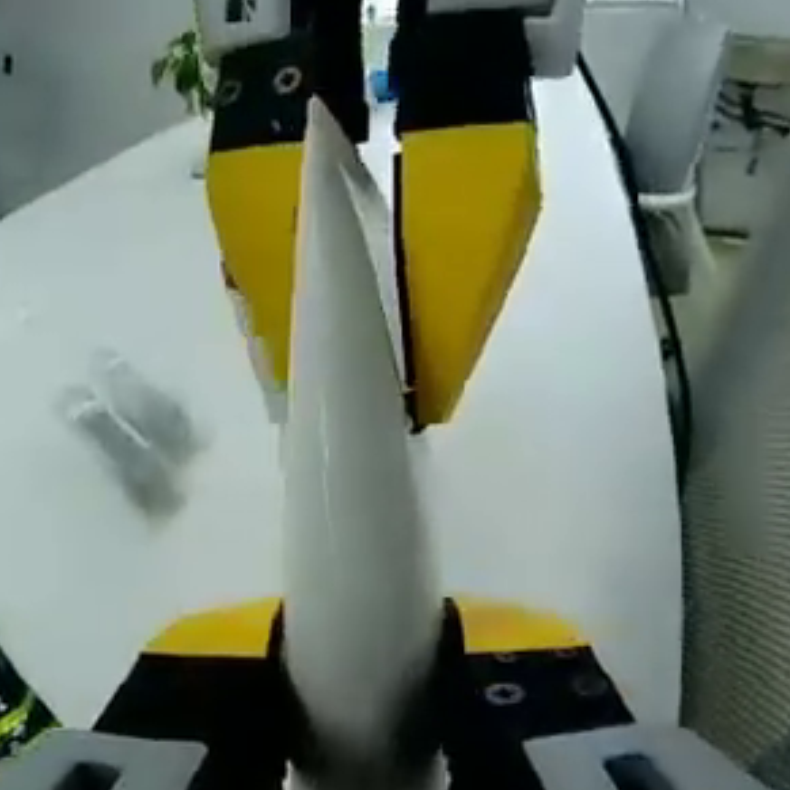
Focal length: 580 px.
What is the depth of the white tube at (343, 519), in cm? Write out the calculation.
Actual span: about 2.1 cm
Opposite edges: (285, 519), (421, 520)
Span in the image = sqrt((421 - 285)^2 + (520 - 519)^2) = 136 px
Distance from the camera = focal length * actual span / span in the image = 580 * 2.1 / 136 = 9.0 cm
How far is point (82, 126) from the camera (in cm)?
303.0
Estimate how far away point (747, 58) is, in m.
1.716
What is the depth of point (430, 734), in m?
0.081
